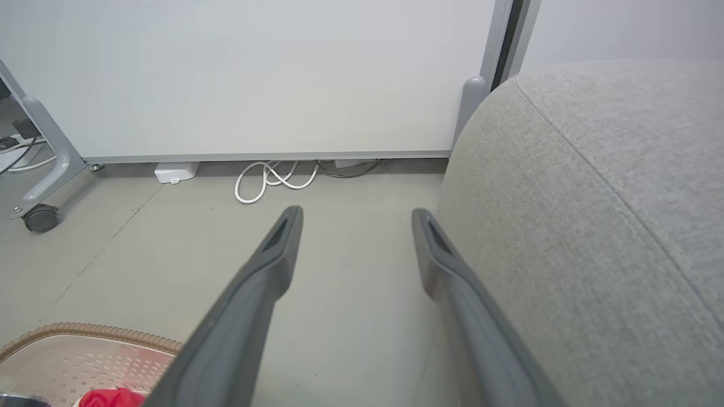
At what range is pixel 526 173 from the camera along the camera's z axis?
0.184 m

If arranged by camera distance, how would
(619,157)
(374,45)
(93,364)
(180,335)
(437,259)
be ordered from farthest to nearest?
(374,45)
(180,335)
(93,364)
(619,157)
(437,259)

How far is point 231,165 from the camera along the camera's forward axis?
0.768 meters

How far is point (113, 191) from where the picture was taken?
2.316ft

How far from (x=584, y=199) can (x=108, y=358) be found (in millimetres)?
465

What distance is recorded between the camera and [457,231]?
27.5 centimetres

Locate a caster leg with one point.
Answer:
(39,217)

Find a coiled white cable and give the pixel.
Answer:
(271, 180)

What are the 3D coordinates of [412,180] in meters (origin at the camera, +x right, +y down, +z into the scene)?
(0.134, -0.053, 0.691)

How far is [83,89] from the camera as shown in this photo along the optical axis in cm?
56.5

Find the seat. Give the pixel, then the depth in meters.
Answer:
(594, 226), 0.129 meters

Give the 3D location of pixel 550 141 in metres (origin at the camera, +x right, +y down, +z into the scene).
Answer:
(0.127, -0.040, 0.180)

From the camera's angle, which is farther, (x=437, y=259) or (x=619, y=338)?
(x=619, y=338)

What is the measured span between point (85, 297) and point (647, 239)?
73.2 cm

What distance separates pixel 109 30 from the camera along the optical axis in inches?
19.20

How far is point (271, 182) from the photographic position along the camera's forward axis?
2.307 feet

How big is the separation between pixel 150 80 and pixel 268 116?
242 millimetres

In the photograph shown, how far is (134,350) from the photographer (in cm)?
27.5

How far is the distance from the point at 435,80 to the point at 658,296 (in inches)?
20.30
